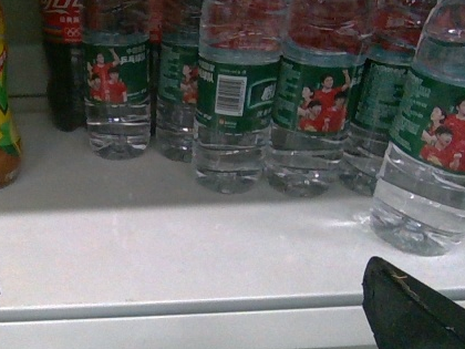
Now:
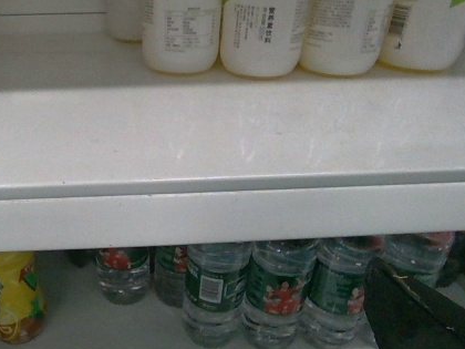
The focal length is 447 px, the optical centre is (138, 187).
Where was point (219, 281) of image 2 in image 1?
[242, 81]
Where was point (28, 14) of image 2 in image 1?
out of view
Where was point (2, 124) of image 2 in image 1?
out of view
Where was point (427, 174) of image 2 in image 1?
out of view
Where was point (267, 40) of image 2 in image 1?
out of view
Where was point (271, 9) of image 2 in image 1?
out of view
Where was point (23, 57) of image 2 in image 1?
out of view
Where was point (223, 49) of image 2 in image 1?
out of view
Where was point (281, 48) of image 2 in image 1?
out of view
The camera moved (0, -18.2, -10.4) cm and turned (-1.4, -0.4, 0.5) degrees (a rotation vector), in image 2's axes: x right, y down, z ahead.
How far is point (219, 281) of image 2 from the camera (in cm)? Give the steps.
In image 1: (242, 81)
Lens distortion: small
Without the rotation = (242, 81) rotated by (1.4, 0.4, -0.5) degrees = (245, 68)
Parallax in y = 68 − 281 = -213 px
Pixels from centre = 68 − 187 = -119 px
Depth = (focal length × move down − pixels from centre × move ahead) ÷ parallax = (447 × (-18.2) − (-119) × (-10.4)) ÷ (-213) = (-8135.4 − 1237.6) ÷ (-213) = -9373 ÷ (-213) = 44.0 cm
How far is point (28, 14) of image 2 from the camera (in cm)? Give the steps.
In image 1: out of view, so can't triangulate
Depth ≈ 49.9 cm
